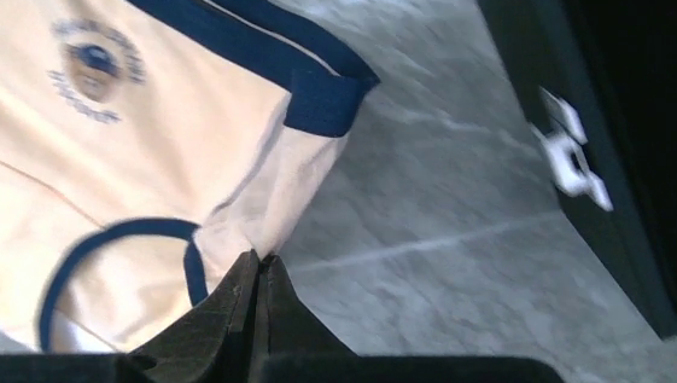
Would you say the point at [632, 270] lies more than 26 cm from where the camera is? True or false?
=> False
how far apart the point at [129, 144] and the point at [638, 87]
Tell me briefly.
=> About 19.5 cm, straight-line.
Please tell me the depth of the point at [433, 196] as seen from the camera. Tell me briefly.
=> 22.2 cm from the camera.
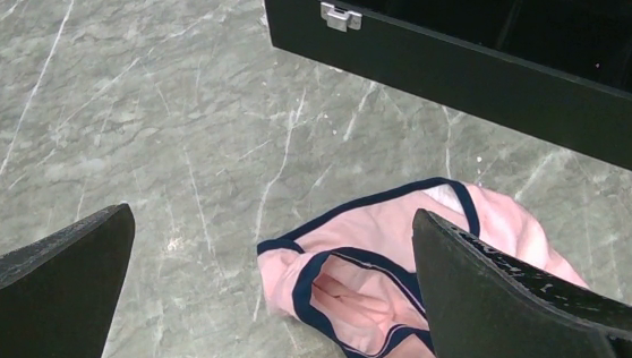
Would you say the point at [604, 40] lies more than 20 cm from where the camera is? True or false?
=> True
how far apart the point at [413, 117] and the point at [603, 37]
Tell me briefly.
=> About 14.6 cm, straight-line.
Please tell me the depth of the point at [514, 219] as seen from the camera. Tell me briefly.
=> 33.2 cm from the camera.
